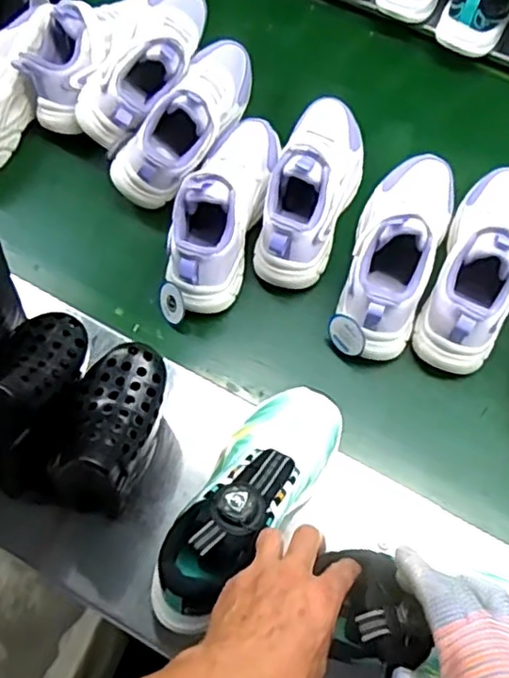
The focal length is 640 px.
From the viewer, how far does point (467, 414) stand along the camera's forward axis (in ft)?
2.214

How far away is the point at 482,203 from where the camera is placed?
711 mm

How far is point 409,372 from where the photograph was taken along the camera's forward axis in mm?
693

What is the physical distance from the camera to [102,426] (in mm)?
494

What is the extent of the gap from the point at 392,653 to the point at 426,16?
2.492ft

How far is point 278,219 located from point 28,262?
309 mm

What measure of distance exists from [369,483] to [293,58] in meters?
0.659

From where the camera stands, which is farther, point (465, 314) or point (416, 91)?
point (416, 91)

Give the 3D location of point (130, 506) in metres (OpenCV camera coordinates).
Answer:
(-0.118, 0.159, 0.610)

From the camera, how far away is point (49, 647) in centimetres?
93.7

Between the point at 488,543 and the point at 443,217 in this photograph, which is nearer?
the point at 488,543

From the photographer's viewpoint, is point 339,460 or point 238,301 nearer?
point 339,460

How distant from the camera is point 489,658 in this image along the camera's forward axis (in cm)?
39.5

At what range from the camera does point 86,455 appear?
47.5 cm

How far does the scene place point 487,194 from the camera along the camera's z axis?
713 mm

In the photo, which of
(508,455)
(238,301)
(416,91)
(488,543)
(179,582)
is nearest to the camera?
(179,582)

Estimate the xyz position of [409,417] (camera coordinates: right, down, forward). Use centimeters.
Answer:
(16.6, 8.4, 67.7)

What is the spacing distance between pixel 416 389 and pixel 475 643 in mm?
320

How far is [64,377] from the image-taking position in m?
0.517

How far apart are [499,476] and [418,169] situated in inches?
13.85

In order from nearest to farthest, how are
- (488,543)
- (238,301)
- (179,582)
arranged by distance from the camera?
(179,582) < (488,543) < (238,301)

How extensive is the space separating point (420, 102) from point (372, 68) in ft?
0.276

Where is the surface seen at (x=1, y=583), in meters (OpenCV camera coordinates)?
(-0.366, 0.354, 0.932)
